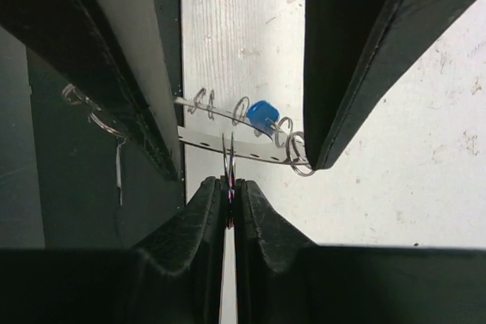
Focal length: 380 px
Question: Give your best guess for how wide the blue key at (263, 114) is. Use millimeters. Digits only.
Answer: 27

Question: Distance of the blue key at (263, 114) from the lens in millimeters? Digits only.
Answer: 375

